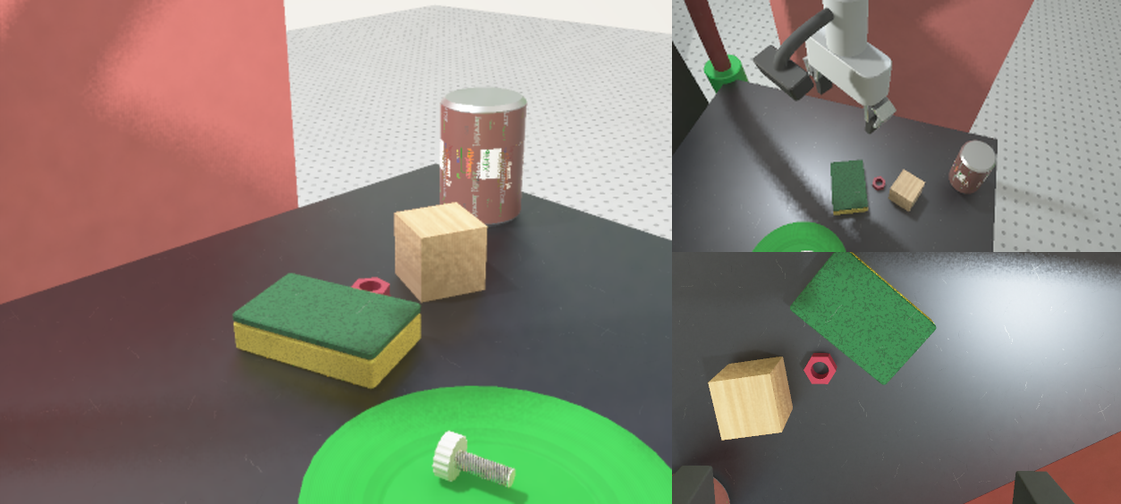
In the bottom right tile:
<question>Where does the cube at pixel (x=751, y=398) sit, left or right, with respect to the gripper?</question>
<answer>left</answer>
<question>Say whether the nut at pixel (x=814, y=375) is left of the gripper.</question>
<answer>yes</answer>
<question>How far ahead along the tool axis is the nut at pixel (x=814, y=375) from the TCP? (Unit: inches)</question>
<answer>10.1</answer>
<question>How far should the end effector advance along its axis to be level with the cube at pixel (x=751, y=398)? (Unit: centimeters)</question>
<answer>21.4</answer>
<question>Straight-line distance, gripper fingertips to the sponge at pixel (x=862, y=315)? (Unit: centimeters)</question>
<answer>23.9</answer>
